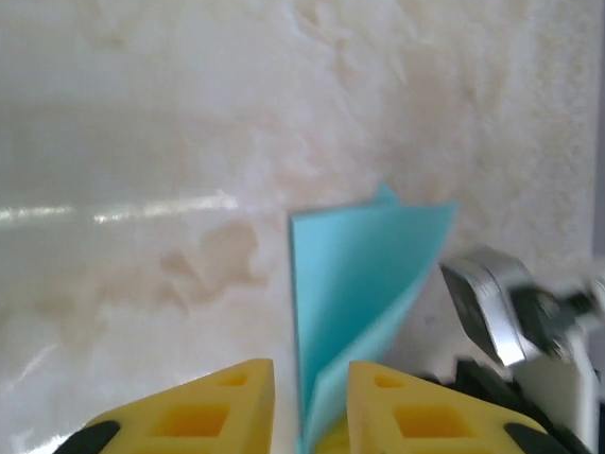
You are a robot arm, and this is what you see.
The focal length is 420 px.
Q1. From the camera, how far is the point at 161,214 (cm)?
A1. 13.4 centimetres.

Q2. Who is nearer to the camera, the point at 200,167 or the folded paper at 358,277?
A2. The point at 200,167.

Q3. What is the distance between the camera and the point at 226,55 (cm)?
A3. 14.6 centimetres.

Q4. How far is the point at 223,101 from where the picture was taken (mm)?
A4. 146 millimetres.

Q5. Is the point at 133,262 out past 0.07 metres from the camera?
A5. Yes.

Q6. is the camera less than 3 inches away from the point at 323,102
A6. No.

